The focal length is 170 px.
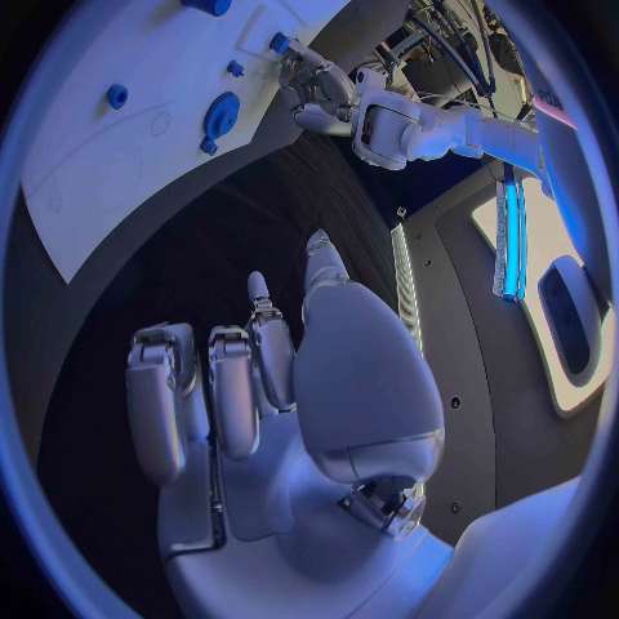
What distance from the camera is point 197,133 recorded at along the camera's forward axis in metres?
0.16

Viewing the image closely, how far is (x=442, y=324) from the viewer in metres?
1.56

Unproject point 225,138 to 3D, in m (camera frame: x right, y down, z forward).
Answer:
(-0.141, -0.239, 0.230)

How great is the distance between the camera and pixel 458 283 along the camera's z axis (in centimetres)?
158.1

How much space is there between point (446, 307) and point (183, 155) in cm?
228.0

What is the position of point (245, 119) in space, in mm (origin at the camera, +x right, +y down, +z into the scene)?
(-109, -278, 235)

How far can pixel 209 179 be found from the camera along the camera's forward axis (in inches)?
12.39

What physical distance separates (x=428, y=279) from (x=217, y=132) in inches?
100.51

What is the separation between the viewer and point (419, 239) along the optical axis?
98.59 inches

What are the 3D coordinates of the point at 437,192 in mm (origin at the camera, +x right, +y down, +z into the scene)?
(2554, -1807, 2506)

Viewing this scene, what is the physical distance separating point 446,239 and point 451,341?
136.2 centimetres

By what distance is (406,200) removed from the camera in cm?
286.5

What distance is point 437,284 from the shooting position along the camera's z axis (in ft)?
6.01

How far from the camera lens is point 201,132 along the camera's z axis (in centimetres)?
16.6

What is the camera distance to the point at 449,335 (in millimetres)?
1439
